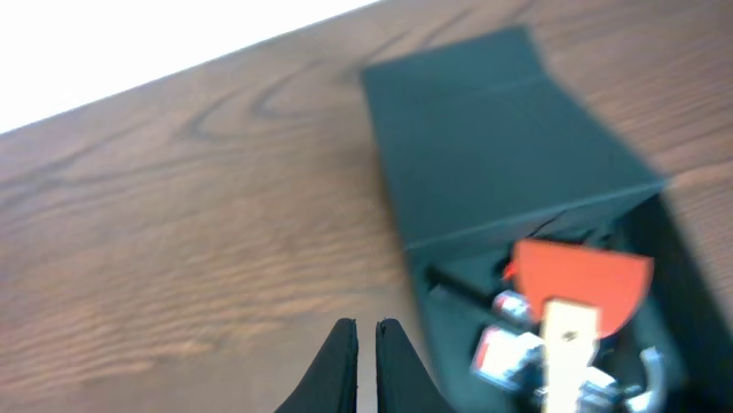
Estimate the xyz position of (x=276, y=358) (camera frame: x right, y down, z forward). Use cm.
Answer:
(-8.8, 14.2, 34.9)

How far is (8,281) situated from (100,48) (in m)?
0.286

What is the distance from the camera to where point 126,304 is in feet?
1.284

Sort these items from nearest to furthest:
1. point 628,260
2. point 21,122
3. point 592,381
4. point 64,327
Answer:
point 592,381 < point 628,260 < point 64,327 < point 21,122

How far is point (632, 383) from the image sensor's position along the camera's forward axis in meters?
0.261

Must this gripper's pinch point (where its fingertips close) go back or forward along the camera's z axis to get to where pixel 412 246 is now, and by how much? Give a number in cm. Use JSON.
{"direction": "forward", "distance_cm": 19.2}

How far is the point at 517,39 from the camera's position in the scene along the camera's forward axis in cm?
42.2

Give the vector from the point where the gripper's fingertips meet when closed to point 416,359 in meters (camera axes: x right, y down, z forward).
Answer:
(0.010, -0.005, -0.025)

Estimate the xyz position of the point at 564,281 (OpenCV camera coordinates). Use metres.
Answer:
(0.155, 0.059, 0.295)

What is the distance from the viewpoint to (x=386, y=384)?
2.49 inches

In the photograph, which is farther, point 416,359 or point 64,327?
point 64,327

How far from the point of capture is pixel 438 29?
0.444 metres

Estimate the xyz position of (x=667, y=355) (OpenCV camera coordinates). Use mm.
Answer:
(242, 120, 299)

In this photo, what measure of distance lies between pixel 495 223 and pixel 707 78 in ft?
0.979

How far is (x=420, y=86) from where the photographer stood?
422mm

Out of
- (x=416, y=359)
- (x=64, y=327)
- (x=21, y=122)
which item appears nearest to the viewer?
(x=416, y=359)

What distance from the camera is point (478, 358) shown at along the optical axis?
1.037 ft

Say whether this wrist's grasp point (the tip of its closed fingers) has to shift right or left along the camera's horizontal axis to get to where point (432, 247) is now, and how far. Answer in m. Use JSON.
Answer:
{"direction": "right", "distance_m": 0.050}

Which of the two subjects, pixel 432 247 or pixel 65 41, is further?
pixel 65 41

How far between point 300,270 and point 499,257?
193 millimetres

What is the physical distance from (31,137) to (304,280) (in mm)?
436

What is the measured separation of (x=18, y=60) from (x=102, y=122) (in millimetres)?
97

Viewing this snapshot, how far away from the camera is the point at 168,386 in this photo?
1.168ft

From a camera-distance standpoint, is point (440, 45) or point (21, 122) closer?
point (440, 45)

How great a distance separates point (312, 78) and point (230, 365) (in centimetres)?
32.7

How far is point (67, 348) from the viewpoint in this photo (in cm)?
38.5

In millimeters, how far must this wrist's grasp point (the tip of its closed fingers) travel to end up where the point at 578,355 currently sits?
236
